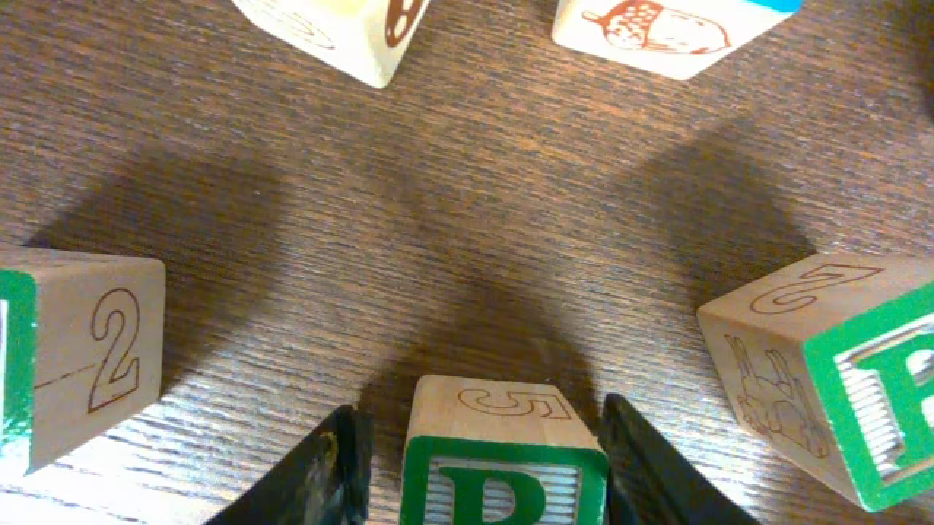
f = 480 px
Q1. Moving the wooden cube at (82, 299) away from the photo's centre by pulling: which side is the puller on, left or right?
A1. Left

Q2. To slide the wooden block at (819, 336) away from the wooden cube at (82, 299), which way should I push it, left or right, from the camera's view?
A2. Right

